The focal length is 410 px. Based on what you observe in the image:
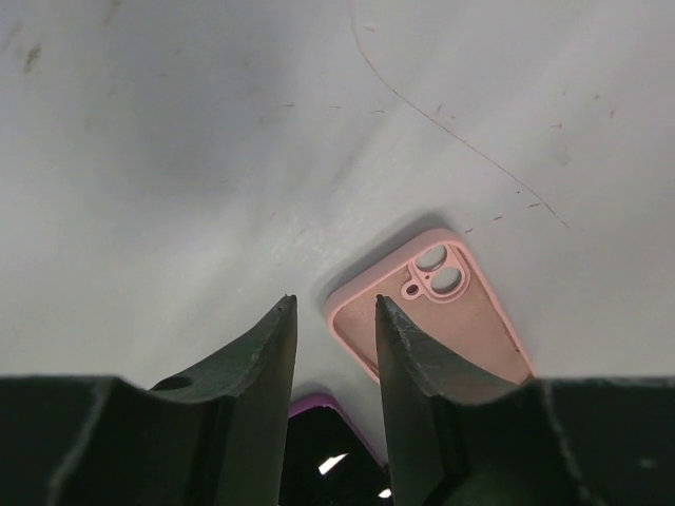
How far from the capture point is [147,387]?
197 mm

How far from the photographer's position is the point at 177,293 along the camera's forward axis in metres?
0.18

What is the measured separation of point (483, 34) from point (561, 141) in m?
0.06

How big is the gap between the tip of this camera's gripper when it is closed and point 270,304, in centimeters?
5.2

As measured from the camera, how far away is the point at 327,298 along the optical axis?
197 mm

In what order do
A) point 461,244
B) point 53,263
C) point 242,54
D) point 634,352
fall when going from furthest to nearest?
1. point 634,352
2. point 461,244
3. point 53,263
4. point 242,54

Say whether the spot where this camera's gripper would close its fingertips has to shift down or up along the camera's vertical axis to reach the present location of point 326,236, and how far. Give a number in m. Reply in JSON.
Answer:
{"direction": "up", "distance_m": 0.026}

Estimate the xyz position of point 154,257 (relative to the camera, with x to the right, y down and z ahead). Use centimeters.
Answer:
(-7.6, 0.1, 16.6)

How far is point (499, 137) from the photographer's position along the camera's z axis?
6.90 inches

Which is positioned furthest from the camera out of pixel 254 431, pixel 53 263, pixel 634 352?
pixel 634 352

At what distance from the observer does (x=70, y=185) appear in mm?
145

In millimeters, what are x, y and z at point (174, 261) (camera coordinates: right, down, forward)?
(-69, 2, 169)

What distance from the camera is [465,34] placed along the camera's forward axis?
5.94 inches

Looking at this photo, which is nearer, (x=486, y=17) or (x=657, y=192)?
(x=486, y=17)

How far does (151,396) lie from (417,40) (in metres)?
0.15

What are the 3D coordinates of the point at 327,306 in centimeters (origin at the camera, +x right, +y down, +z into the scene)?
(-0.6, 2.4, 19.7)

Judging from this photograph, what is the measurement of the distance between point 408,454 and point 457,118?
0.432ft

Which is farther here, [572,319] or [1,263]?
[572,319]

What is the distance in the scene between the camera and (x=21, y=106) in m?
0.13

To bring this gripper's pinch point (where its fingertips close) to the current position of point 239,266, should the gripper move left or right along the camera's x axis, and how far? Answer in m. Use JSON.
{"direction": "left", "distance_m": 0.042}

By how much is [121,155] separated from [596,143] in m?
0.20

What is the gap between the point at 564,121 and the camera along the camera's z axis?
17.9cm

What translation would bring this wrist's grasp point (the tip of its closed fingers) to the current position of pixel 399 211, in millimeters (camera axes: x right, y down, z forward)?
(28, -38, 33)

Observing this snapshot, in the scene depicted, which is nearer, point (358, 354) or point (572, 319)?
point (358, 354)

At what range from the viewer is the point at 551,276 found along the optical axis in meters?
0.22
